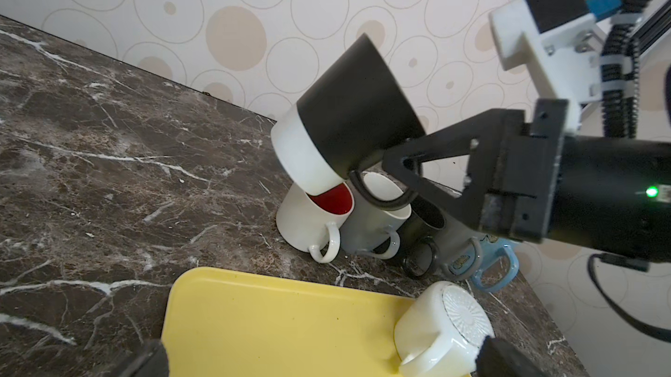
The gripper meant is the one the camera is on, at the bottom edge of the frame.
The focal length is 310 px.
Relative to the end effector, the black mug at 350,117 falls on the right.
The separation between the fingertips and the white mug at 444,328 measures 29.2 centimeters.
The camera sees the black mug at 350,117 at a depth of 21.7 centimeters.
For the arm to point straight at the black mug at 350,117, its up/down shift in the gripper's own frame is 2.7 centimeters up.
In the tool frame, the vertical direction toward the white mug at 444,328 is down.
